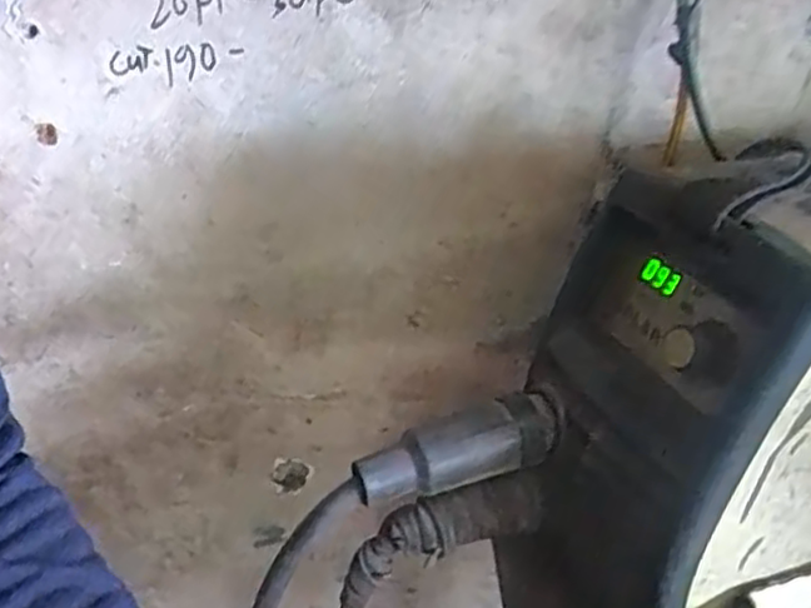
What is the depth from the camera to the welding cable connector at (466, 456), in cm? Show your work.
Opposite edges: (360, 482), (555, 417)
Physical span across the line of sight ≈ 10.2 cm
Span in the image = √((555 − 360)² + (482 − 417)²) = 206 px
Focal length ≈ 840 px
Distance from the camera = focal length × physical span ÷ span in the image = 840 × 10.2 ÷ 206 = 41.6 cm
